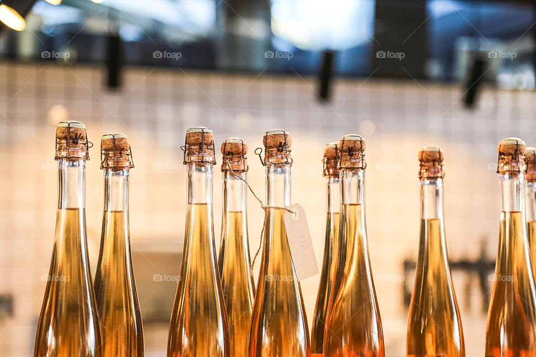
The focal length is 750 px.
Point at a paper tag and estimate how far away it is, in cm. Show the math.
Location: (300, 242)
Edge pixels: (292, 204), (307, 277)
Size in the image = √((307 − 292)² + (277 − 204)²) = 75 px
Actual size ≈ 7.5 cm
Depth = focal length × actual size / size in the image = 750 × 7.5 / 75 = 75.0 cm
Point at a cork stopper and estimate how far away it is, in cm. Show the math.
Location: (71, 140)
Edge pixels: (66, 120), (76, 158)
Size in the image = √((76 − 66)² + (158 − 120)²) = 39 px
Actual size ≈ 3.7 cm
Depth = focal length × actual size / size in the image = 750 × 3.7 / 39 = 71.2 cm
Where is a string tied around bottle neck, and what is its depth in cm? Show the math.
Location: (262, 206)
Edge pixels: (252, 276), (255, 150)
Size in the image = √((255 − 252)² + (276 − 150)²) = 126 px
Actual size ≈ 13.0 cm
Depth = focal length × actual size / size in the image = 750 × 13.0 / 126 = 77.4 cm
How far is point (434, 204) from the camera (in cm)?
77.2
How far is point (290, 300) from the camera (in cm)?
76.0
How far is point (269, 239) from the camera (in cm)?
77.2
